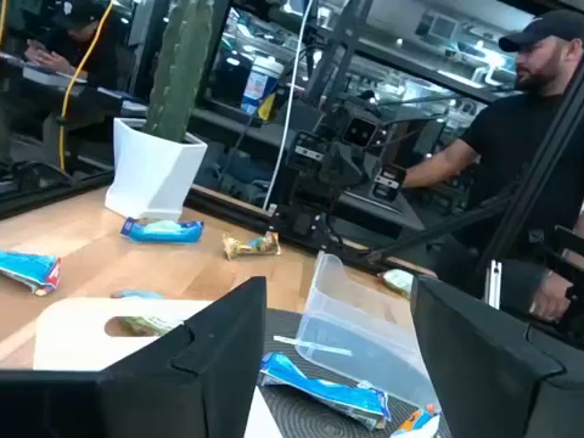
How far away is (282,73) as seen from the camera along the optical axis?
1.399 meters

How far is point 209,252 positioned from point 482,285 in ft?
1.706

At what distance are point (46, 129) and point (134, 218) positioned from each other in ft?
6.875

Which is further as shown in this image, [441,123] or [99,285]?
[441,123]

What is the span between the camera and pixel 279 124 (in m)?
1.393

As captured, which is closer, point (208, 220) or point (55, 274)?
point (55, 274)

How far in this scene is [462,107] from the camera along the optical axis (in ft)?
12.247

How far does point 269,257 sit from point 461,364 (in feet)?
2.012

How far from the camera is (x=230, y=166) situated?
1.140m

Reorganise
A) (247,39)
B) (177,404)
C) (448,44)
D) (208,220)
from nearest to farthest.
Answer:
(177,404) < (208,220) < (247,39) < (448,44)

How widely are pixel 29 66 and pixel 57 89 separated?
0.775 ft

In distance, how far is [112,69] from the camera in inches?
103.40

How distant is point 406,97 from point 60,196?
143.37 inches

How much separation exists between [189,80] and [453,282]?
0.681 metres

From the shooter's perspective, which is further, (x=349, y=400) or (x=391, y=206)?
(x=391, y=206)

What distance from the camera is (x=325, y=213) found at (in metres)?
0.775

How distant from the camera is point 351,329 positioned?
41.4 centimetres

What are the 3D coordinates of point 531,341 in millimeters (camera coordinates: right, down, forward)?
(41, 21, 67)

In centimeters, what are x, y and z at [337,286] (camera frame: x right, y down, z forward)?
(6.4, 9.4, 54.9)

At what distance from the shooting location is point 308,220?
0.766 m

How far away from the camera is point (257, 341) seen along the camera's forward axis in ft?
0.290

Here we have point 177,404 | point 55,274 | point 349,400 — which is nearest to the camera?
point 177,404

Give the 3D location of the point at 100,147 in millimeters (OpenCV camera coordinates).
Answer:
(-1446, -536, 2965)
